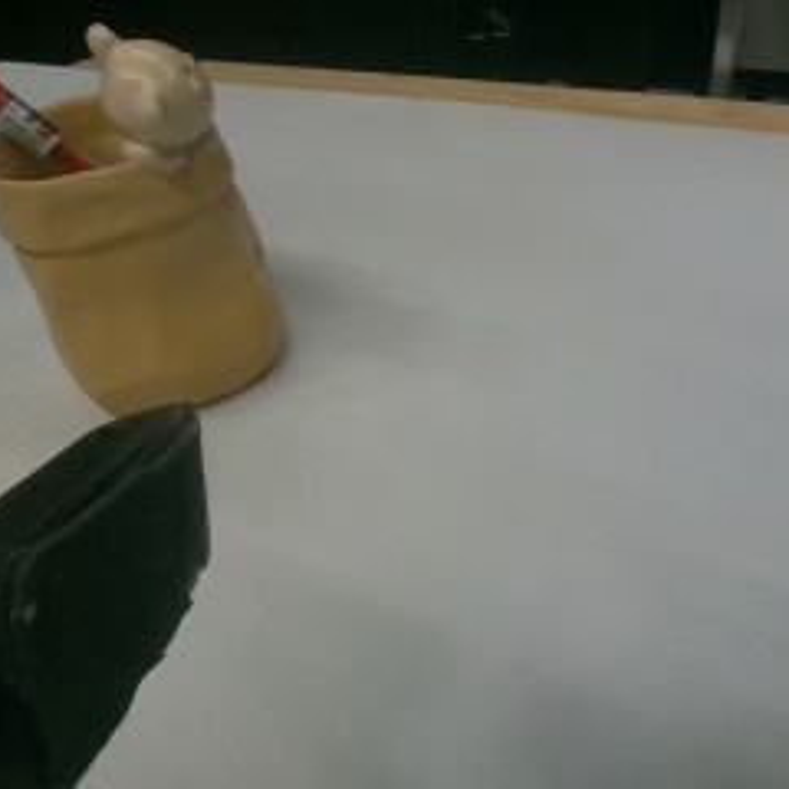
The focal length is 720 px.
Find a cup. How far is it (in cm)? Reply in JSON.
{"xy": [133, 238], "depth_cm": 19.1}
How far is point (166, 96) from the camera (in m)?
0.174
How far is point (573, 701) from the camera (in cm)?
14.7
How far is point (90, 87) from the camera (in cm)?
51.1
